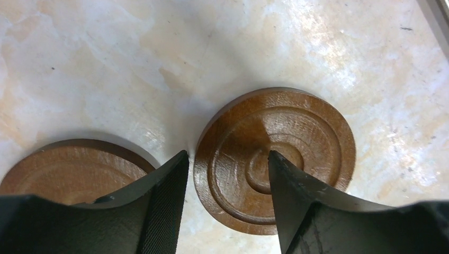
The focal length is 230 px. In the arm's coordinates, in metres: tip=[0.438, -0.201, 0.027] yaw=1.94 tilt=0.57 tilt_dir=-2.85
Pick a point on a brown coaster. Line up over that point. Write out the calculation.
Brown coaster: at (278, 119)
Spot straight below the gripper: (228, 156)
Error right in the picture ~ 0.030 m
Error up in the picture ~ 0.026 m
Picture right, in the arm's axes = (cos(yaw), sin(yaw)) = (cos(1.94), sin(1.94)) = (-0.361, 0.933)
Picture up, in the arm's axes = (-sin(yaw), cos(yaw)) = (-0.933, -0.361)
Move = error right * picture right + error up * picture up = 0.030 * (-0.361, 0.933) + 0.026 * (-0.933, -0.361) = (-0.035, 0.019) m
Target = tip + move = (0.438, -0.201) + (-0.035, 0.019) = (0.403, -0.182) m
Distance to move = sqrt((-0.035)**2 + 0.019**2) = 0.040 m
Lined up before the move (within 0.02 m)? 0.040 >= 0.02, so no
